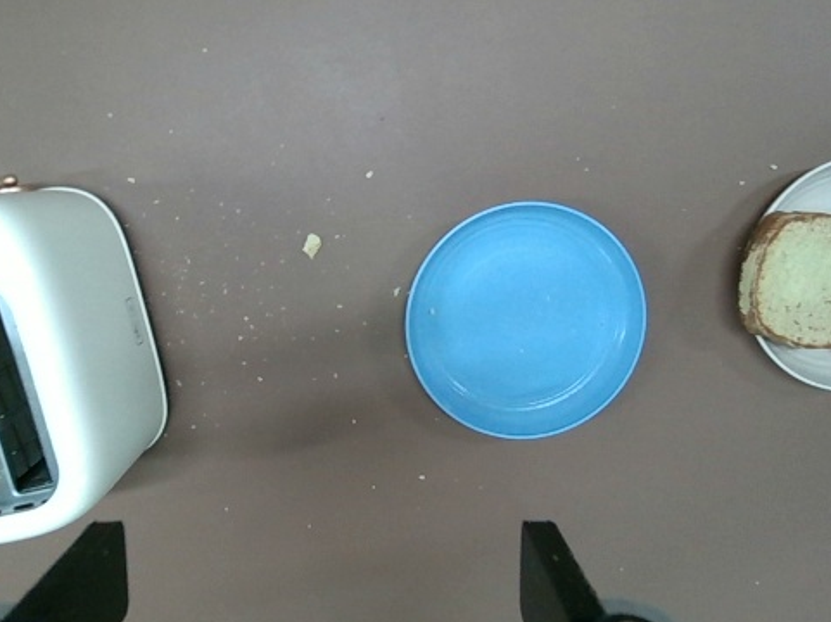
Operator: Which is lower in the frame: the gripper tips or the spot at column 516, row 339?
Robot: In the frame, the gripper tips appear lower than the spot at column 516, row 339.
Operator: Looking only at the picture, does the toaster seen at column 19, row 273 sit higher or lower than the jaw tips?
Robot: In the picture, the toaster seen at column 19, row 273 appears higher than the jaw tips.
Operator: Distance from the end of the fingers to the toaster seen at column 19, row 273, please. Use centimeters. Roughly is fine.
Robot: Right now, the toaster seen at column 19, row 273 is 32 centimeters from the gripper tips.
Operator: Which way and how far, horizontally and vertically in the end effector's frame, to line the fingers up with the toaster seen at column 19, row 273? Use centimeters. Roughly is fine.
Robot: Aligning the claw with the toaster seen at column 19, row 273 in the gripper frame takes 20 centimeters left and 5 centimeters up.
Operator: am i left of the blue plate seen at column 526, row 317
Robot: yes
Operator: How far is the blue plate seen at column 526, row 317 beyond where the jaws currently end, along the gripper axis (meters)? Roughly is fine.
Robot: Moving straight along its axis, the tool tip reaches the level of the blue plate seen at column 526, row 317 after 0.40 meters.
